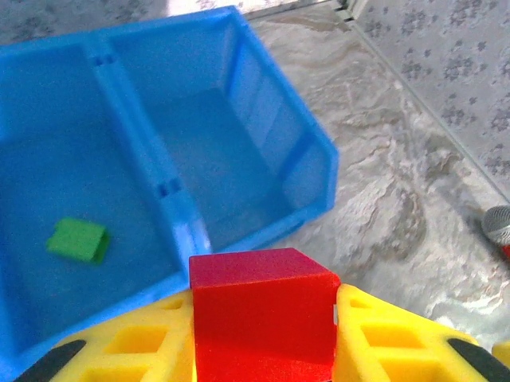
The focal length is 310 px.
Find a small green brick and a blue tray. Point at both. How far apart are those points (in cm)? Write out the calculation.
Small green brick: at (80, 240), depth ≈ 27.7 cm
Blue tray: at (201, 154), depth ≈ 37.7 cm
Difference across the image ≈ 12.6 cm
Depth difference = 37.7 - 27.7 = 10.0 cm
Straight-line distance = sqrt(difference across the image^2 + depth difference^2) = sqrt(12.6^2 + 10.0^2) = 16.1 cm
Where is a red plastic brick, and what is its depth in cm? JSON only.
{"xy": [266, 329], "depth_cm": 8.1}
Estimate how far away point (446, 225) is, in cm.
42.2
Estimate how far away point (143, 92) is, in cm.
36.0
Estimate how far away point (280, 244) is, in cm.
35.7
